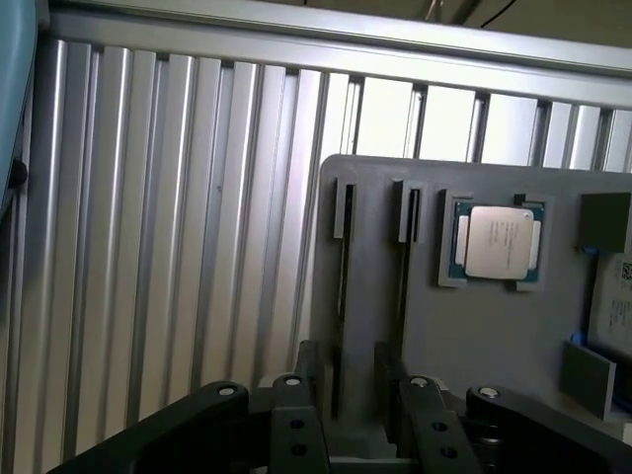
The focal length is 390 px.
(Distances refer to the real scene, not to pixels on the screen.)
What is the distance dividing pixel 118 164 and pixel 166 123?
0.04m

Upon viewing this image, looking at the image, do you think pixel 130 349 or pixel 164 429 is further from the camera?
pixel 130 349

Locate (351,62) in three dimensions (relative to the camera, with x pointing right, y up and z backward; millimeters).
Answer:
(22, 111, -241)

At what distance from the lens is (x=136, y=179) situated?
246mm

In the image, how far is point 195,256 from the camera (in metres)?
0.25

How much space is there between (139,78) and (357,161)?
146 millimetres

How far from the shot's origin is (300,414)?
3.51 inches

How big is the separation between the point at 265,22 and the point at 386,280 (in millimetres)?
176

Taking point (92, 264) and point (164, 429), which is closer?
point (164, 429)

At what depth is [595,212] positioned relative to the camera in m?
0.23

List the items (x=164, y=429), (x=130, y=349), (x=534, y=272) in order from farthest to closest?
(x=130, y=349), (x=534, y=272), (x=164, y=429)

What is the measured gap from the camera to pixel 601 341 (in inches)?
8.96

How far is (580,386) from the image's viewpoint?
230mm

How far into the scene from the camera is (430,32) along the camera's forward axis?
0.781 feet

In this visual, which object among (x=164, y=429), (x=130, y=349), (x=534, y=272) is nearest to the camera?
(x=164, y=429)

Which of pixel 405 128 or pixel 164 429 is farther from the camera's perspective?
pixel 405 128

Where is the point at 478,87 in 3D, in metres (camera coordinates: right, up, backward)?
(0.103, 0.097, -0.242)

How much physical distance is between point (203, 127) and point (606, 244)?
247 mm

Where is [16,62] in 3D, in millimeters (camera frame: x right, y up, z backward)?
(-155, 93, -200)

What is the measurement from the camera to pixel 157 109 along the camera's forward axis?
24.5 cm

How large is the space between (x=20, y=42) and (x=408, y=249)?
0.23 m

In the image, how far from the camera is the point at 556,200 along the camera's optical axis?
0.783 ft

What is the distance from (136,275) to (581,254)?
282 mm
